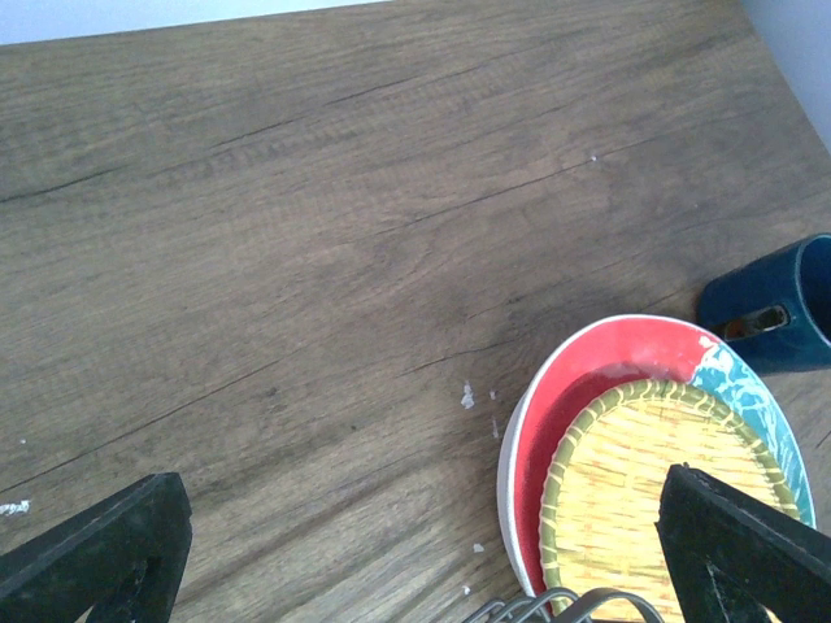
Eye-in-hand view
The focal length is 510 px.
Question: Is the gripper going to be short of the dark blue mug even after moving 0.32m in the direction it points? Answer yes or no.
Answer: No.

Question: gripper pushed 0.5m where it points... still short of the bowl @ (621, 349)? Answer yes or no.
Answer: No.

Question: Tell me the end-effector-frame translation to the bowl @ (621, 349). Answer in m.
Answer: right by 0.126, down by 0.083, forward by 0.211

